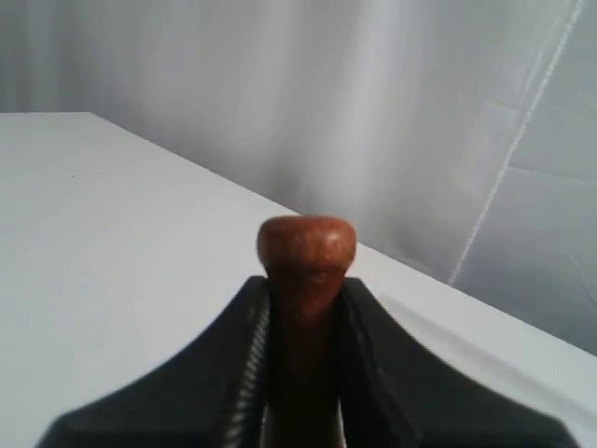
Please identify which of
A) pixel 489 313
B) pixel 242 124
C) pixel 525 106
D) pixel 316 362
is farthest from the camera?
pixel 242 124

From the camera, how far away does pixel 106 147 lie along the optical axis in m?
0.793

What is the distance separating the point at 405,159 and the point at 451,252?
0.481ft

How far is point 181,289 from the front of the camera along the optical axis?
1.431 ft

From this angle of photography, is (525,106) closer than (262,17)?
Yes

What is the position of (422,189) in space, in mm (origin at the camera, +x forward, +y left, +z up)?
(654, -176, 22)

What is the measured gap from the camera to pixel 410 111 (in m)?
0.639

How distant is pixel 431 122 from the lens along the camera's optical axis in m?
0.628

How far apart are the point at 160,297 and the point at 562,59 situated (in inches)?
20.10

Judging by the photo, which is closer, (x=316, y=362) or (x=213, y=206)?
(x=316, y=362)

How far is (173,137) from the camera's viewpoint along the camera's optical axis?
903 mm

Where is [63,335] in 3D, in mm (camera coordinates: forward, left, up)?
(350, 177, -98)

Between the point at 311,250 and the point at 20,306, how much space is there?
35.4 centimetres

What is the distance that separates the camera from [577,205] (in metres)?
0.552

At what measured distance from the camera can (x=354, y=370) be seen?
0.073 meters

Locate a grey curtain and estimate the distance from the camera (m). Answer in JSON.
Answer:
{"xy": [420, 112], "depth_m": 0.633}

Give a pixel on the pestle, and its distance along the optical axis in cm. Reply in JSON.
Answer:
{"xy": [307, 245], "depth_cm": 10.6}

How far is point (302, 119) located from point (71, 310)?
46.2 centimetres

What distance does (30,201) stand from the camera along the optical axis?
0.547 m
